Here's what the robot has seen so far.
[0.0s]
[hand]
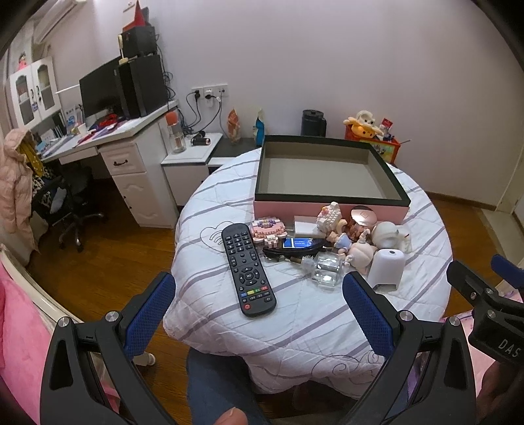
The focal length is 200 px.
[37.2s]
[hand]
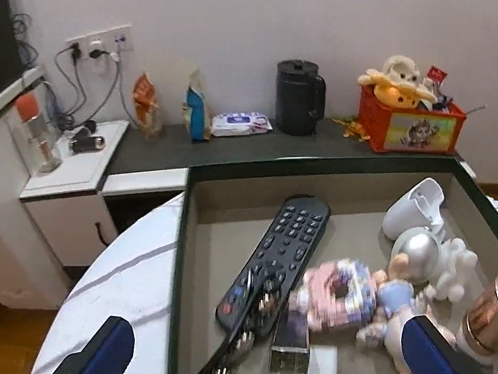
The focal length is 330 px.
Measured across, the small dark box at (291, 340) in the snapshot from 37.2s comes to 0.9 inches.
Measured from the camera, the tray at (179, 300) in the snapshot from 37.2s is 8.1 inches away.
